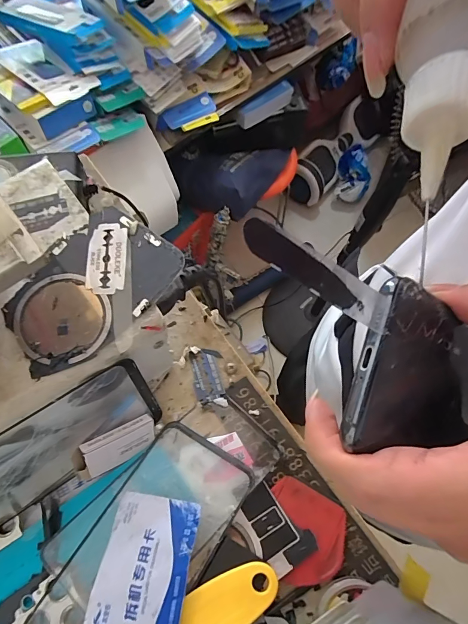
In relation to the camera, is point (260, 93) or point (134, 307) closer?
point (134, 307)

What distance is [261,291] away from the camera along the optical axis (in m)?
1.442

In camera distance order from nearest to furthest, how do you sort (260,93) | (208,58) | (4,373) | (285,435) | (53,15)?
1. (4,373)
2. (285,435)
3. (53,15)
4. (208,58)
5. (260,93)

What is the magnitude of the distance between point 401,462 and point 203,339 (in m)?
0.181

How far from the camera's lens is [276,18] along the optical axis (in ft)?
3.163

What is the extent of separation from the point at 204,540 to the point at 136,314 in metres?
0.145

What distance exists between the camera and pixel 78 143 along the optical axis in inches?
31.50

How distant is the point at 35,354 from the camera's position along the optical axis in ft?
0.617

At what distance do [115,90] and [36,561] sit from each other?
0.898 meters

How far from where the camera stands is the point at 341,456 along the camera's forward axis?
0.133 metres

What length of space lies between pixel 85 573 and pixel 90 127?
0.844 metres

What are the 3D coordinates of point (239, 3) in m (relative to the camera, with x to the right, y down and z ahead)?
(0.005, -0.642, 0.927)

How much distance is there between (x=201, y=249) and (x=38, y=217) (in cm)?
99.1

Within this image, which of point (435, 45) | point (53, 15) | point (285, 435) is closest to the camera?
point (435, 45)

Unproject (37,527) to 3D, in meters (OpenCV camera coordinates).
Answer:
(-0.125, 0.139, 0.204)

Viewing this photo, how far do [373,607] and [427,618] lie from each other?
3.5cm

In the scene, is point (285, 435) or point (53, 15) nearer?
point (285, 435)

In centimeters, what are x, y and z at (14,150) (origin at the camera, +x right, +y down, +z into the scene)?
(-44.9, -31.0, 79.2)

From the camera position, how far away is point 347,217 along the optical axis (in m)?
1.673

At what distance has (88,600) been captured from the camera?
0.579 feet

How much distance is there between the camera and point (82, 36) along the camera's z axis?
801 mm

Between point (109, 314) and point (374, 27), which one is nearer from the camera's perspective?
point (374, 27)

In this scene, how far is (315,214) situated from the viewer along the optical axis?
1.650 metres
